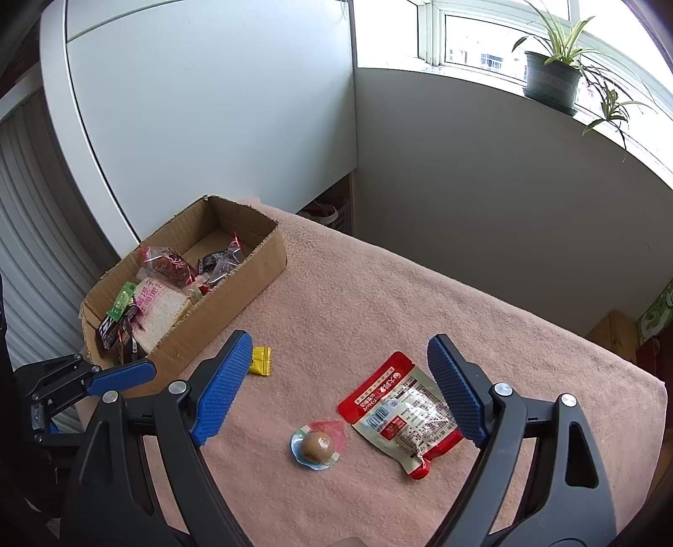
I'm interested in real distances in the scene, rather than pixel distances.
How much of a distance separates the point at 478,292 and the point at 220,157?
0.43m

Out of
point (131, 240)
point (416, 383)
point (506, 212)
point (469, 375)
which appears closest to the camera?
point (469, 375)

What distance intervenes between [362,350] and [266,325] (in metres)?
0.10

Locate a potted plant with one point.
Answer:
(551, 78)

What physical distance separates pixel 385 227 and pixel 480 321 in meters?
0.63

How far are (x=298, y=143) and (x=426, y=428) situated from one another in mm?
551

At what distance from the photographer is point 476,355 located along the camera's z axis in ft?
0.71

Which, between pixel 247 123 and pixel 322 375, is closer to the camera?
pixel 322 375

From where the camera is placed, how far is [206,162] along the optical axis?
360mm

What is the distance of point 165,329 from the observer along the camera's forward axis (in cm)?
21.3

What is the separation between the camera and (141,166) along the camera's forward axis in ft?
0.87

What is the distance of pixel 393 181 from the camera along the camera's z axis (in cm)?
71.0

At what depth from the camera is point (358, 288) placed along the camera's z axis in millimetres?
282

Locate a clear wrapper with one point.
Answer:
(318, 447)

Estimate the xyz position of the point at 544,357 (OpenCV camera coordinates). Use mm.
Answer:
(219, 98, 198)

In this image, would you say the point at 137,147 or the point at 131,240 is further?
the point at 131,240

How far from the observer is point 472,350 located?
220 mm

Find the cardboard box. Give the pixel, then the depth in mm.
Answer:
(236, 295), 247 mm

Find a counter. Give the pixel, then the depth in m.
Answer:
(379, 295), 0.276 m

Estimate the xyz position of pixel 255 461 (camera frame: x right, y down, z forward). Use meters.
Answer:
(-0.068, 0.162, 0.162)

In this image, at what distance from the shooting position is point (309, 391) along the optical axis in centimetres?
20.9
